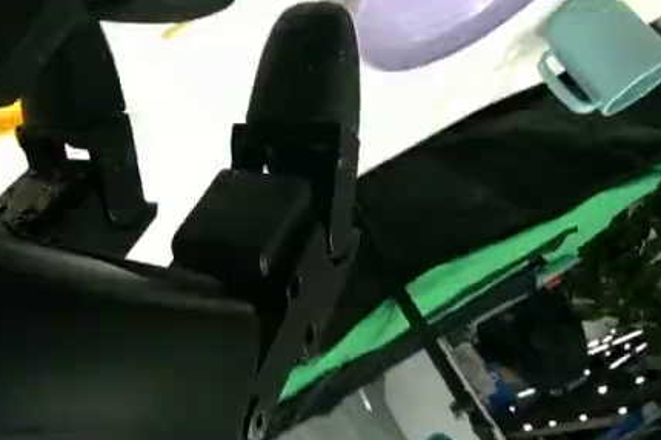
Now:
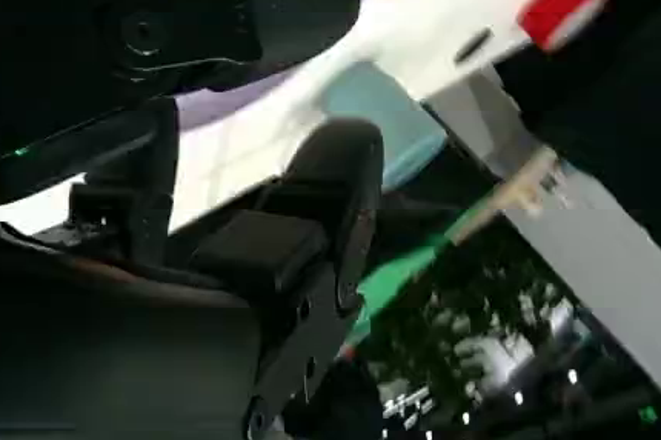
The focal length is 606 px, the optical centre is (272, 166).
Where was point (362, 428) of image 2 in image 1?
[561, 363]
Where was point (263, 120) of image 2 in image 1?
[487, 51]
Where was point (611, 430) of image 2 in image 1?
out of view
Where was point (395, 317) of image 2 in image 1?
[606, 251]
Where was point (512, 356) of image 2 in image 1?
out of view
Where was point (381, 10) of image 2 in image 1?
out of view
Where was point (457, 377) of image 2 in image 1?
out of view
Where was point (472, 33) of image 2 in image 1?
out of view
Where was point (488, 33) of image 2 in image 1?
out of view
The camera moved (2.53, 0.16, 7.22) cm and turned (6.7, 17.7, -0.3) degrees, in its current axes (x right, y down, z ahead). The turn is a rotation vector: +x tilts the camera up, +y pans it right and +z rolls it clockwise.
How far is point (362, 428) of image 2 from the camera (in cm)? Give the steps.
In image 1: (561, 363)
Lens distortion: small
With the camera's turn undone = (561, 363) rotated by (-6.7, -17.7, 0.3) degrees = (361, 424)
Parallax in y = 424 - 428 = -4 px, too small to triangulate
Depth by eye ≈ 317.6 cm
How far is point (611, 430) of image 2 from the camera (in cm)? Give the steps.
In image 1: out of view, so can't triangulate
Depth by eye ≈ 399.6 cm
